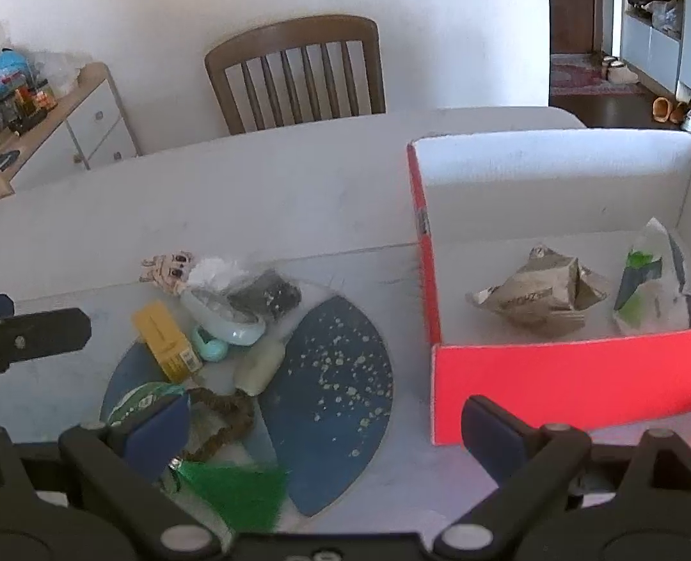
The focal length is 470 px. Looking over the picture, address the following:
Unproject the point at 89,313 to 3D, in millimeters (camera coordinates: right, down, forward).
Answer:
(-268, 33, 448)

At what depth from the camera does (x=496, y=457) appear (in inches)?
4.11

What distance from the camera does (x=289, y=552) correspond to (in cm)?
5.4

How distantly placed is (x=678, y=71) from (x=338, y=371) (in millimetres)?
2663

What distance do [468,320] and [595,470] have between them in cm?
28.7

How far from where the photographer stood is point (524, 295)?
32.7cm

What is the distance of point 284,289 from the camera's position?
0.401 meters

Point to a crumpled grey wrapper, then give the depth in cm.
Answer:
(537,292), 31.9 cm

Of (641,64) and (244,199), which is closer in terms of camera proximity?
(244,199)

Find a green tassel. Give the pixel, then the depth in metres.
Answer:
(237, 490), 0.288 metres

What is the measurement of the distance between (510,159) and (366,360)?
202 millimetres

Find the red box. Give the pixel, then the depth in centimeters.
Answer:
[620, 372], 22.8 centimeters

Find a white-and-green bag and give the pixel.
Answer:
[652, 283]

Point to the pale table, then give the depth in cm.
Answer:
(275,187), 55.6 cm

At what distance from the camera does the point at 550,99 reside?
2270mm

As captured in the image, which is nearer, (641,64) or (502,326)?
(502,326)

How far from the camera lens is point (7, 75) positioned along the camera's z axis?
0.983m

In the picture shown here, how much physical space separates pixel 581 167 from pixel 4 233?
0.795 m

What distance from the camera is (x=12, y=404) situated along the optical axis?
0.371 m

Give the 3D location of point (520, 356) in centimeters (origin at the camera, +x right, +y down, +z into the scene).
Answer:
(8.5, 3.7, 21.9)

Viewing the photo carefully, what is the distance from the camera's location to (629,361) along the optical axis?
8.65 inches

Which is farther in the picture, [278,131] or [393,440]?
[278,131]
